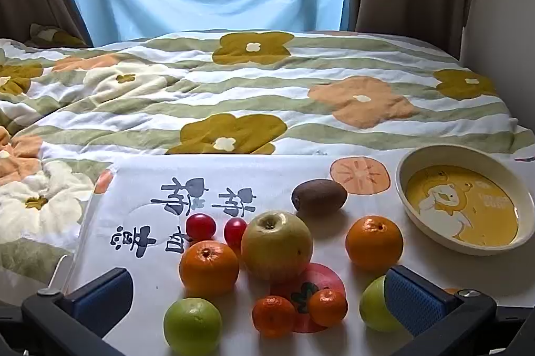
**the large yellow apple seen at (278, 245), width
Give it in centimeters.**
around 7.0cm

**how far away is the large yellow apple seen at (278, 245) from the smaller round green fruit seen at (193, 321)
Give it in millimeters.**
around 107mm

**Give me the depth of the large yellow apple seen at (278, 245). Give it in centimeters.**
around 36.7cm

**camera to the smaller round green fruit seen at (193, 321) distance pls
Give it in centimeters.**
around 31.8cm

